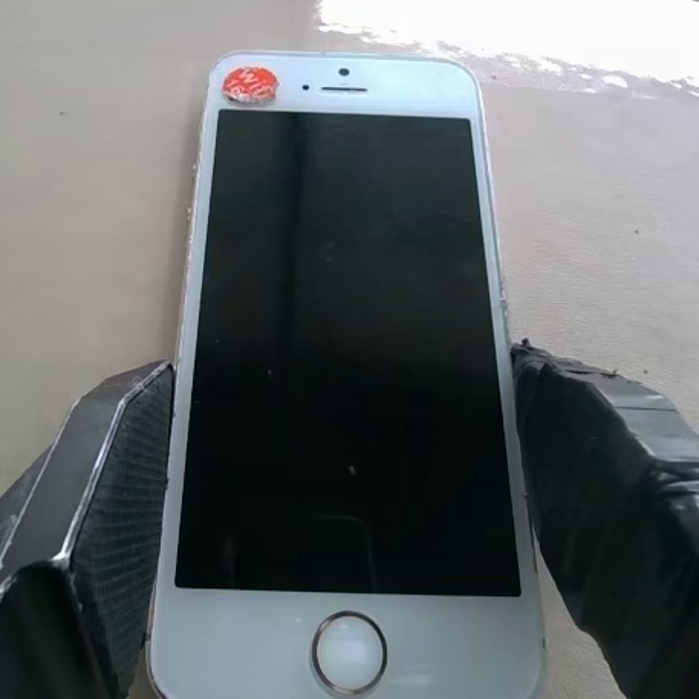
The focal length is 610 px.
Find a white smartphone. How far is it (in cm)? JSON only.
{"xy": [344, 378], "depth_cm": 10.2}
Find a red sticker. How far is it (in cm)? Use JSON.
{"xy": [248, 81], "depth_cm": 12.8}
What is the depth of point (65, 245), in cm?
12.4
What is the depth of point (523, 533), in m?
0.091
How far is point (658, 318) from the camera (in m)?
0.123
